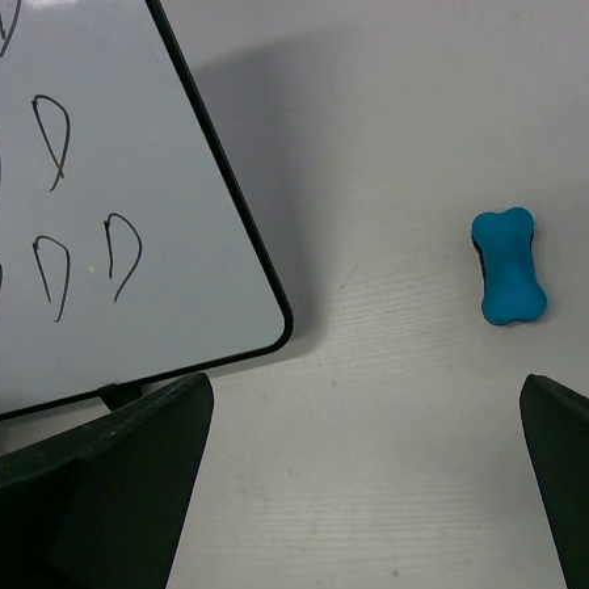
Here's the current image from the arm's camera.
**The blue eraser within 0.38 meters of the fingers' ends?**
yes

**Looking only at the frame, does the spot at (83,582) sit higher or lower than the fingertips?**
lower

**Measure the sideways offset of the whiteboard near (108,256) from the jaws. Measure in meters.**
left 0.156 meters

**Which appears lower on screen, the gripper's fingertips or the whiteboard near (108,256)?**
the gripper's fingertips

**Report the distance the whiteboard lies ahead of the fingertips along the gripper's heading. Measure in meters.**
0.150 meters

